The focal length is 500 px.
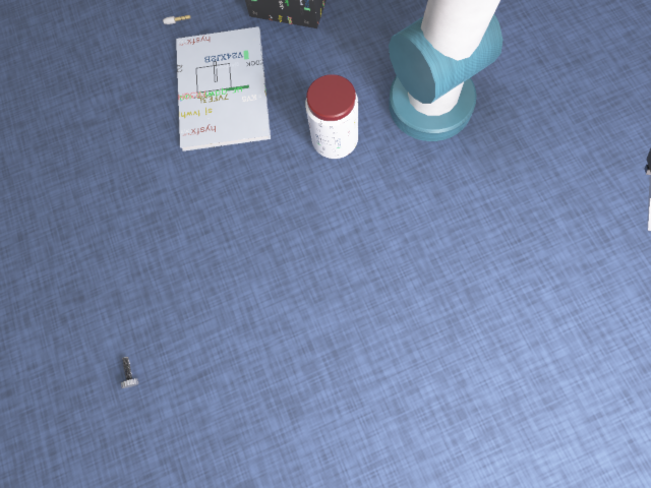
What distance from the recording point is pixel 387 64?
2.869 feet

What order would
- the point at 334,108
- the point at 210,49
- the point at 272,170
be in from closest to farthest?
the point at 334,108 → the point at 272,170 → the point at 210,49

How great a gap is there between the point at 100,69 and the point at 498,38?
2.252ft

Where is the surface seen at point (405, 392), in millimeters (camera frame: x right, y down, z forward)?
(114, 213, 715)

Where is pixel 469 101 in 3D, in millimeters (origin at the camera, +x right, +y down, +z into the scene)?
(231, -230, 804)

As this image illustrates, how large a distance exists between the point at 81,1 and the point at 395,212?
28.73 inches

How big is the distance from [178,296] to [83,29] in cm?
55.6

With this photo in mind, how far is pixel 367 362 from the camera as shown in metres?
0.731

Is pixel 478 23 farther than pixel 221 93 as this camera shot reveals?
No

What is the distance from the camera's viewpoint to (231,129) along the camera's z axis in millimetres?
842

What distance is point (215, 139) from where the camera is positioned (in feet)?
2.751

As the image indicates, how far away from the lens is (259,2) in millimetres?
878

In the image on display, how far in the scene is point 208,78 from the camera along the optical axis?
2.869 feet

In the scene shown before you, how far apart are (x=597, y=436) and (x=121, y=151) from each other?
853 mm

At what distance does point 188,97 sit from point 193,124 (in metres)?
0.056

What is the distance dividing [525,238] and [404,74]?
30.9cm

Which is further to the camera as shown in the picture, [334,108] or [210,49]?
[210,49]

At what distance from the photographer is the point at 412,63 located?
68.8 centimetres

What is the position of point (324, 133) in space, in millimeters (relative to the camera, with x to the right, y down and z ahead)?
(-1, -165, 747)

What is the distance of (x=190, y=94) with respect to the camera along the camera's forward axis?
2.847 feet

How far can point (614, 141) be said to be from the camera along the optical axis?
0.806 meters

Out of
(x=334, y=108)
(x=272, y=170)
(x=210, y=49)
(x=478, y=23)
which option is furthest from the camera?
(x=210, y=49)
